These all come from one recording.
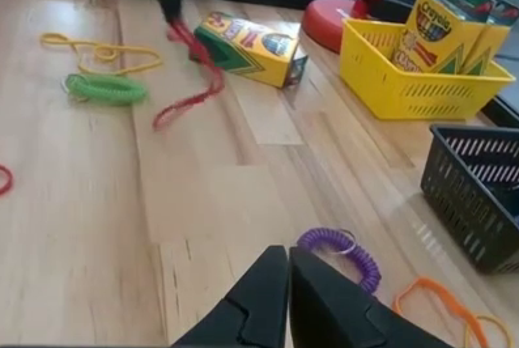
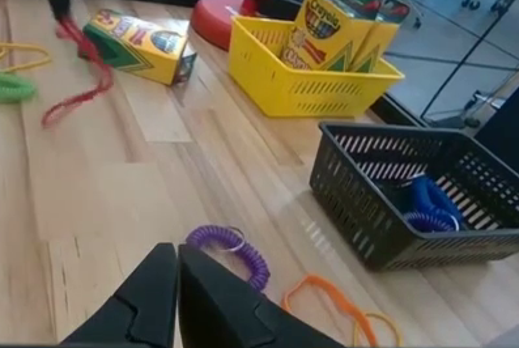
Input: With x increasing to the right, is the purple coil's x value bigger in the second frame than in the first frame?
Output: no
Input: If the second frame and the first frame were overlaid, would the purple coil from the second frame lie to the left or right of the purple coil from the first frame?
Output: left
